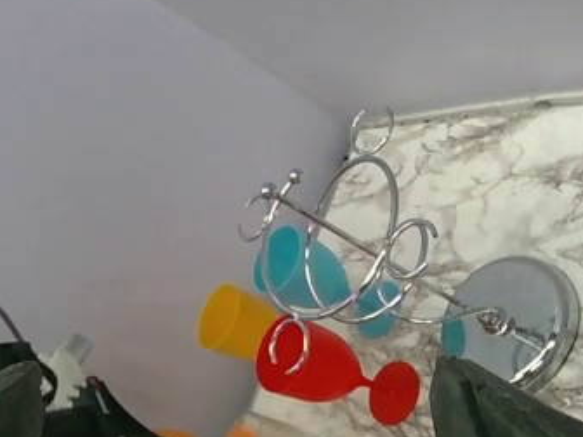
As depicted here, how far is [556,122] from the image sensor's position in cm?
75.7

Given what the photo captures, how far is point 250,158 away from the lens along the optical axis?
3.306ft

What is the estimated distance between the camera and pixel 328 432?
81.8 cm

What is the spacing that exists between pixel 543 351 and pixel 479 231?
0.602ft

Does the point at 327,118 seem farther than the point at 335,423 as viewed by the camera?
Yes

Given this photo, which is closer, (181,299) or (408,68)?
(408,68)

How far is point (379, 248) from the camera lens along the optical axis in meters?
0.896

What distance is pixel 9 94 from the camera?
32.51 inches

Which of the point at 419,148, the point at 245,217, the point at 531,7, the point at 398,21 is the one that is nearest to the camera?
the point at 531,7

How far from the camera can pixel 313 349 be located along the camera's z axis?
2.141ft

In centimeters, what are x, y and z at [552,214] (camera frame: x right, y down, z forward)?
(26.6, -0.3, 70.6)

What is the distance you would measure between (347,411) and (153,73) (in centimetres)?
50.9

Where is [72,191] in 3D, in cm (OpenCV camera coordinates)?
(-28.1, -3.4, 86.8)

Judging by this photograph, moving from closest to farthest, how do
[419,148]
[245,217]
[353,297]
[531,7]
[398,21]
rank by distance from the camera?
[353,297] < [531,7] < [398,21] < [419,148] < [245,217]

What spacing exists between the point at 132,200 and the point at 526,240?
500 millimetres

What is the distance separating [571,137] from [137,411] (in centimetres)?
64.7

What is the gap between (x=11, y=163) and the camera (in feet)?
2.716

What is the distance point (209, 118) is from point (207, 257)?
0.196 m

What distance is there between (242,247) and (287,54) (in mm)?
278

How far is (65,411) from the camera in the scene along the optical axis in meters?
0.665

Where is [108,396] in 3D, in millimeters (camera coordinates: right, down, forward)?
(-195, 189, 704)

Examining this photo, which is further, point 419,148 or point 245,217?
point 245,217

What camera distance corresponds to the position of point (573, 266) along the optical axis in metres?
0.660
